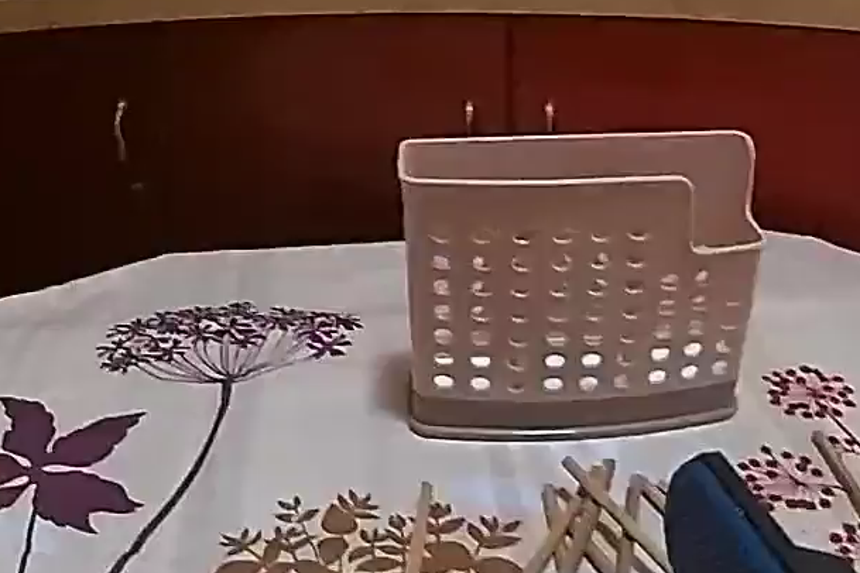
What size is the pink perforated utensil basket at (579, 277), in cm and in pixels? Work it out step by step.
Physical size ≈ 15.6 cm
Edge pixels: (578, 135), (588, 432)
Size in the image = √((588 − 578)² + (432 − 135)²) = 297 px
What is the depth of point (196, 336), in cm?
56.7
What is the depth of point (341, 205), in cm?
86.4
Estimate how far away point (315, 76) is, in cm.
81.6
